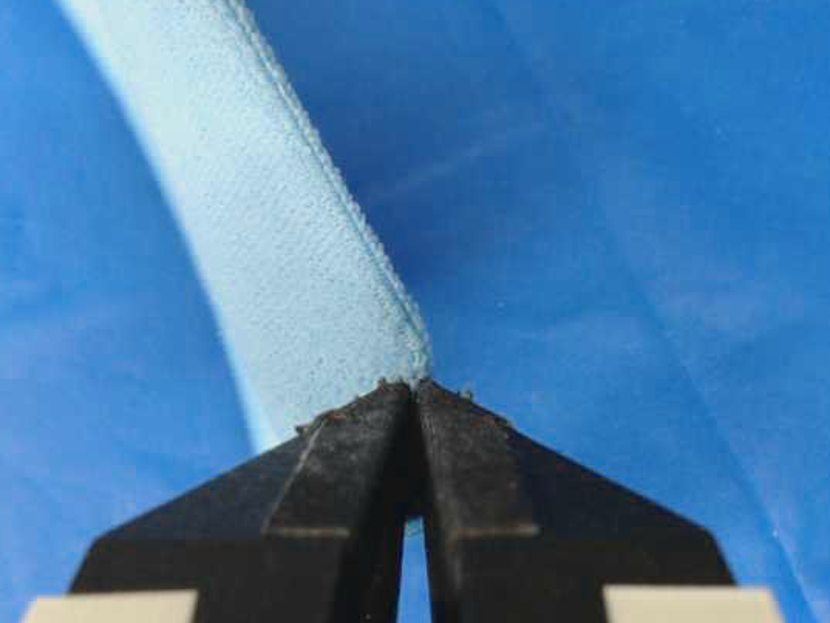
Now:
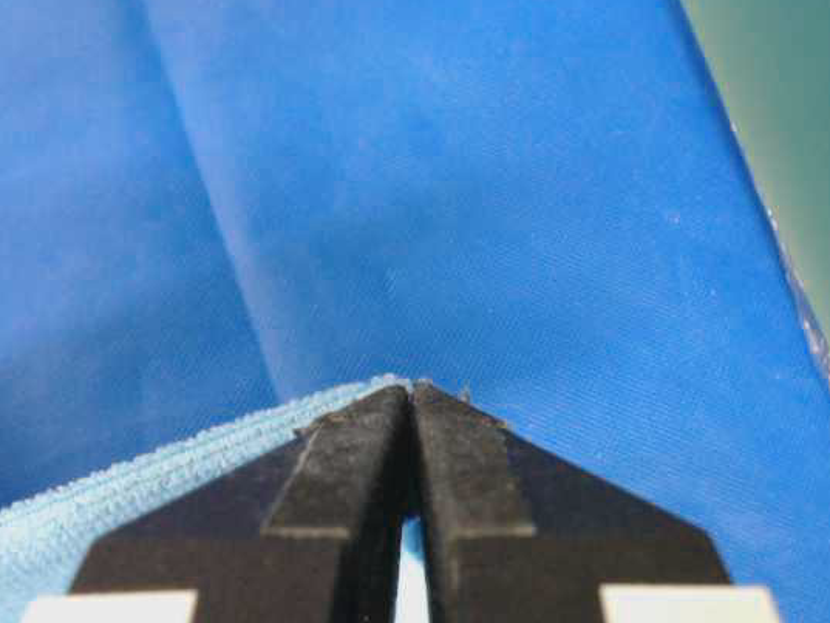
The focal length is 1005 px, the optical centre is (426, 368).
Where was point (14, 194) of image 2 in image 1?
out of view
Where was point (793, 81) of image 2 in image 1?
out of view
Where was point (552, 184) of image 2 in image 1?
out of view
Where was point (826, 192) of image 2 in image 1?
out of view
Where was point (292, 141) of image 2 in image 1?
out of view
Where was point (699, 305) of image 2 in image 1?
out of view
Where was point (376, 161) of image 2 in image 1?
out of view
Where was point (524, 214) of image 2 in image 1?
out of view
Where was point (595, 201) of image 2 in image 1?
out of view
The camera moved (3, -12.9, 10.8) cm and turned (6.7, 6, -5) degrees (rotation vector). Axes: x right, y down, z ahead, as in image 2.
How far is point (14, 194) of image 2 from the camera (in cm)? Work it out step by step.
In image 1: out of view, so can't triangulate
Depth: about 26.6 cm
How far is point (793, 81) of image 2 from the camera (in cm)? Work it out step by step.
In image 1: out of view, so can't triangulate
Depth: about 31.4 cm
